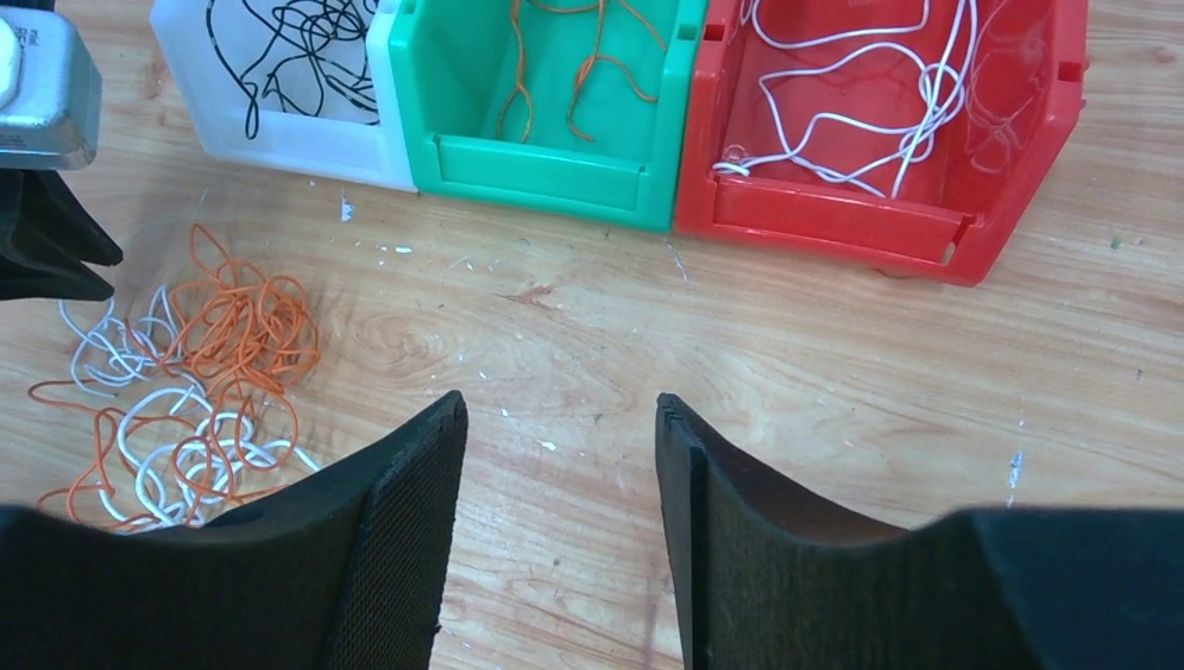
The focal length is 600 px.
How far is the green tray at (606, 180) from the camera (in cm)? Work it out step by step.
Actual span ≈ 11.9 cm
Edges: (394, 70), (685, 116)
Span in pixels = √((685 − 394)² + (116 − 70)²) = 295 px
Depth = focal length × actual span / span in pixels = 600 × 11.9 / 295 = 24.2 cm
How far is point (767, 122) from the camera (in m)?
0.28
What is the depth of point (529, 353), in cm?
28.4
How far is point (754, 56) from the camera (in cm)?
28.7
